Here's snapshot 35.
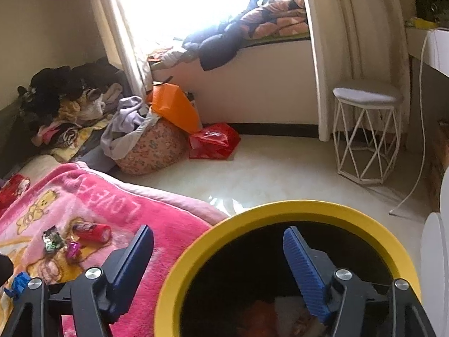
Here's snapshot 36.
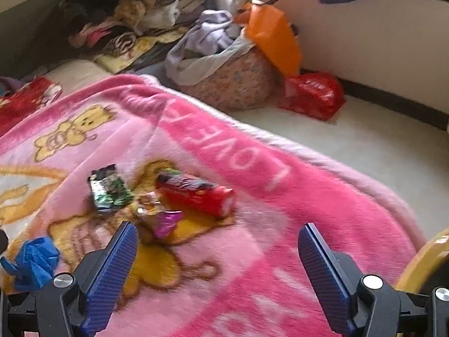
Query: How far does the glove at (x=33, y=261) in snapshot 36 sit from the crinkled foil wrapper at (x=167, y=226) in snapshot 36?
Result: 15.4 cm
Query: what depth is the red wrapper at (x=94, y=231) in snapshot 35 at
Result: 34.2 cm
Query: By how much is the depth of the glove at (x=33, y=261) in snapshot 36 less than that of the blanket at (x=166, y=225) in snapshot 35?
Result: 11.3 cm
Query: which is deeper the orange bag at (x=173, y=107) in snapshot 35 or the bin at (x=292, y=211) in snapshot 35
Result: The orange bag
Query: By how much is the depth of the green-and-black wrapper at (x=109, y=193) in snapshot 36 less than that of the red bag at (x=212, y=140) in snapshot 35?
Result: 116.1 cm
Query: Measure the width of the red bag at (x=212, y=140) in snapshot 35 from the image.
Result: 36.9 cm
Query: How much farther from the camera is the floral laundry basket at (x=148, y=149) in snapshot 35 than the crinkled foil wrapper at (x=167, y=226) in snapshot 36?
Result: 122.8 cm
